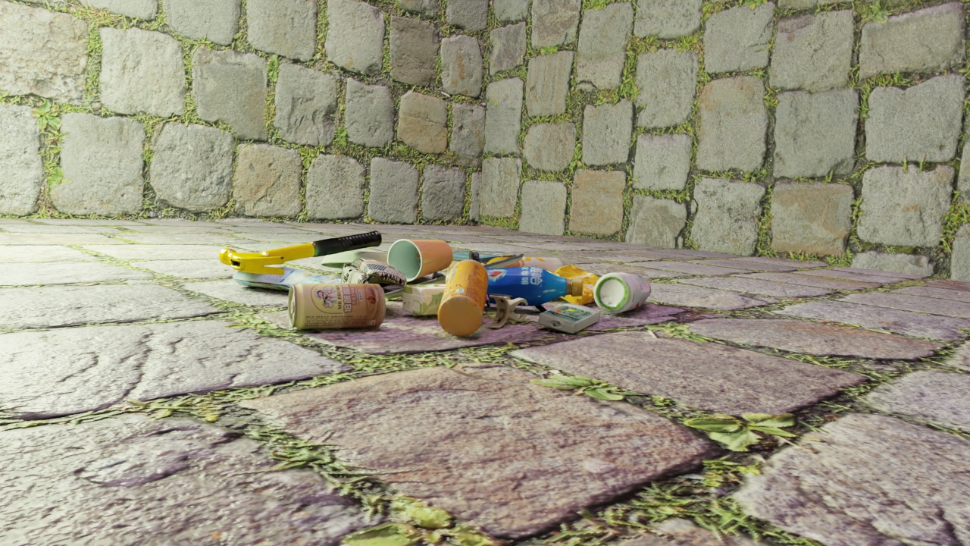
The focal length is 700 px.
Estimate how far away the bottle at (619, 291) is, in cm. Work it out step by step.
Opposite edges: (593, 293), (650, 293)
Real size ~ 10.0 cm
Size in the image = 650 - 593 = 57 px
Depth = focal length * real size / size in the image = 700 * 10.0 / 57 = 122.8 cm
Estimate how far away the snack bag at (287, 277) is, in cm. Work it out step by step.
Opposite edges: (239, 284), (334, 274)
Real size ~ 16.2 cm
Size in the image = sqrt((334 - 239)**2 + (284 - 274)**2) = 96 px
Depth = focal length * real size / size in the image = 700 * 16.2 / 96 = 118.1 cm
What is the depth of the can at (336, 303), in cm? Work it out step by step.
Opposite edges: (288, 307), (385, 305)
Real size ~ 12.5 cm
Size in the image = sqrt((385 - 288)**2 + (307 - 305)**2) = 97 px
Depth = focal length * real size / size in the image = 700 * 12.5 / 97 = 90.2 cm
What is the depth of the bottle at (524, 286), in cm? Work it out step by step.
Opposite edges: (487, 287), (573, 287)
Real size ~ 13.8 cm
Size in the image = 573 - 487 = 86 px
Depth = focal length * real size / size in the image = 700 * 13.8 / 86 = 112.3 cm
